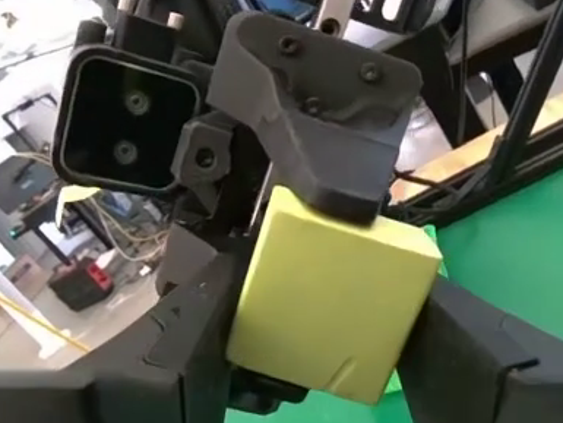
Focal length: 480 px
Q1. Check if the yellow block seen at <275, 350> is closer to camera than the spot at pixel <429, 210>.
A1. Yes

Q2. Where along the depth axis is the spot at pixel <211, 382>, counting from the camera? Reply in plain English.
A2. The depth at the spot at pixel <211, 382> is 7.6 cm.

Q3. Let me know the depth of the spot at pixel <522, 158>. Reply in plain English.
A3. Measured from the camera, the spot at pixel <522, 158> is 53.5 cm away.

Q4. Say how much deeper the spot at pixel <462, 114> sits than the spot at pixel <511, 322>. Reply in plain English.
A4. Taking the spot at pixel <511, 322> as the reference, the spot at pixel <462, 114> is farther away by 77.8 cm.

